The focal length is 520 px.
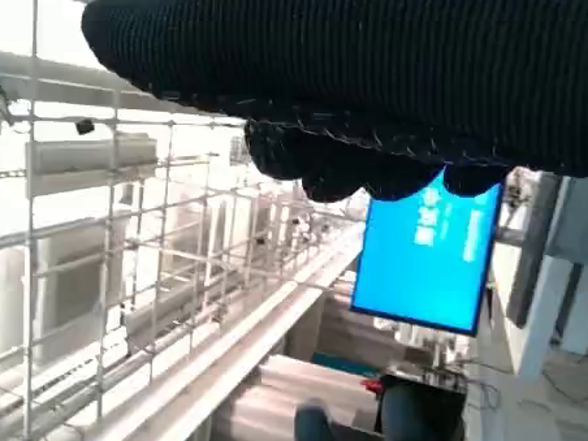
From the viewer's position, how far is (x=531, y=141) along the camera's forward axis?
0.188 feet

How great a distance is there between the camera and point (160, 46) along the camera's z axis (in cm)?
7.3

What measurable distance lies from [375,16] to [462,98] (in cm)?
1.4

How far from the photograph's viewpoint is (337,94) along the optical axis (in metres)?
0.07

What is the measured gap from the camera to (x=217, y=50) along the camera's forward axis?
0.07 metres

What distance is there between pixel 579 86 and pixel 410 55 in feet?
0.06

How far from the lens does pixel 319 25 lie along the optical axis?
6.3 centimetres

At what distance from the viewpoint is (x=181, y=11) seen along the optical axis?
0.07m

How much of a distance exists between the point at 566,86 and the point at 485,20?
11 millimetres

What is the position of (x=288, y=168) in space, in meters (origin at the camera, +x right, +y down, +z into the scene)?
(-0.001, -0.010, 0.100)

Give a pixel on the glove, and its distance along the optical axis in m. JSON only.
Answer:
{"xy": [465, 55], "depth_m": 0.057}

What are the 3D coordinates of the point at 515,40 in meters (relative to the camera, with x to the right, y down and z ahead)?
(0.024, -0.019, 0.055)

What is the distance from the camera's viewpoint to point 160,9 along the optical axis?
74 mm

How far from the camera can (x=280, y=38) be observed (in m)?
0.07
